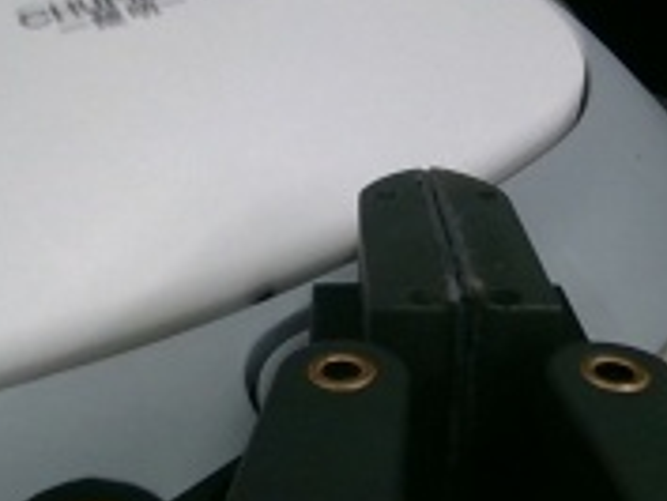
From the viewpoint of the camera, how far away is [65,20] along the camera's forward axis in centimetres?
16.9

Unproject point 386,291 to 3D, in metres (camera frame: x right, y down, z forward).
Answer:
(0.005, 0.004, 0.084)

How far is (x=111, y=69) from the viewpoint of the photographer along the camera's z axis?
158 mm

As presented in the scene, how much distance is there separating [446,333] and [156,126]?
8.4 centimetres

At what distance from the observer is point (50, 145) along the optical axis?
0.466 ft

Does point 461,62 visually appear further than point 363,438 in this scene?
Yes

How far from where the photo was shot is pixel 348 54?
0.544 ft

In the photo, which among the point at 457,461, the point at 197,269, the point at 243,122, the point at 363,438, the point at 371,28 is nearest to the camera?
the point at 363,438

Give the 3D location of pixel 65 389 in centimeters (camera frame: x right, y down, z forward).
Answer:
(-3.6, 1.9, 11.3)

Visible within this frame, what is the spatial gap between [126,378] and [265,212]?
32 millimetres

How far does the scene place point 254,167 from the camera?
0.141m

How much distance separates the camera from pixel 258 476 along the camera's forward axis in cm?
6.2

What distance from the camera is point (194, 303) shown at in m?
0.124

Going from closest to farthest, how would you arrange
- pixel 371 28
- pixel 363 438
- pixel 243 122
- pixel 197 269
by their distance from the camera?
pixel 363 438 → pixel 197 269 → pixel 243 122 → pixel 371 28

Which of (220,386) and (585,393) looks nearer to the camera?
(585,393)

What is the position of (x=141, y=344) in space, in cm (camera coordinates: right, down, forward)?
(-2.8, 1.4, 12.2)

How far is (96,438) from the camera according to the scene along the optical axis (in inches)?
3.63

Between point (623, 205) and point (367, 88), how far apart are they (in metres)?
0.053

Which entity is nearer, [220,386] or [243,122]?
[220,386]

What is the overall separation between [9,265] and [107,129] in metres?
0.034

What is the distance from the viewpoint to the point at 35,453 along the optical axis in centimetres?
9.5

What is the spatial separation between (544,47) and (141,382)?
0.112 m
